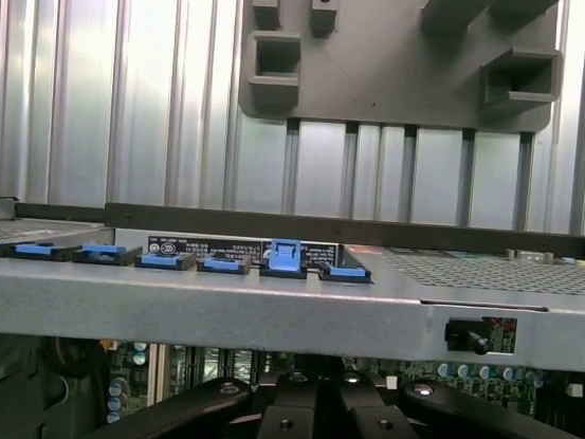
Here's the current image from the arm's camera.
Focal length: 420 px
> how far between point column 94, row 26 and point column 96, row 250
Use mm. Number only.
208
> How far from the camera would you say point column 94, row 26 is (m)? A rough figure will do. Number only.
0.28
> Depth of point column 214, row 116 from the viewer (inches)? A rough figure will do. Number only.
11
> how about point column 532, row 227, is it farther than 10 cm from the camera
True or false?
True.
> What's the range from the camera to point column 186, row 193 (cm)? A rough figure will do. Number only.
28
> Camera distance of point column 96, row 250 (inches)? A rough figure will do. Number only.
5
